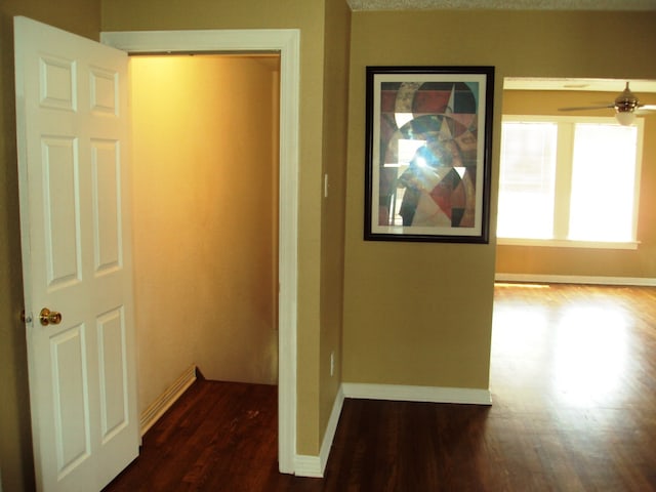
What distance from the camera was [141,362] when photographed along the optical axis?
142 inches

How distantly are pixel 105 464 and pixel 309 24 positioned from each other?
2230 mm

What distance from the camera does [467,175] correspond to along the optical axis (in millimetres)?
3965

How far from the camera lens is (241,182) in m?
5.11

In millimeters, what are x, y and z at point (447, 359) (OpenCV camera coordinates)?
(785, 744, 4117)

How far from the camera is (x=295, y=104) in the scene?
291 centimetres

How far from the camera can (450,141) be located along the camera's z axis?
13.0ft

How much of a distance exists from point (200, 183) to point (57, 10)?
5.98ft

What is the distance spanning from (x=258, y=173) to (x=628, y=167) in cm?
581

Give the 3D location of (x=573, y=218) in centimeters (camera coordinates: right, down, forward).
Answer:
(348, -38, 887)

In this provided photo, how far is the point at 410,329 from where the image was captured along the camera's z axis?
13.5 ft

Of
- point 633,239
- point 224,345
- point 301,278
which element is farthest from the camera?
point 633,239

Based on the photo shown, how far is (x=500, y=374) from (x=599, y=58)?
2.33 m

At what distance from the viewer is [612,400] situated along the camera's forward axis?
423 cm

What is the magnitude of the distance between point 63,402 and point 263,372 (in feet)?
10.4

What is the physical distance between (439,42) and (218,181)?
6.11 feet

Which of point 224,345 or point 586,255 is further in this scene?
point 586,255

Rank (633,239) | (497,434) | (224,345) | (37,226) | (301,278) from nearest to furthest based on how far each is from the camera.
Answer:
1. (37,226)
2. (301,278)
3. (497,434)
4. (224,345)
5. (633,239)

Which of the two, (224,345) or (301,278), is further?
(224,345)

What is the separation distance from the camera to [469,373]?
13.5ft

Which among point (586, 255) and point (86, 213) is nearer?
point (86, 213)

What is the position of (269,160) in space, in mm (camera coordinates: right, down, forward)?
(-557, -809, 5922)

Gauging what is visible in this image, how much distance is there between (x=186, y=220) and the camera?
13.5 feet
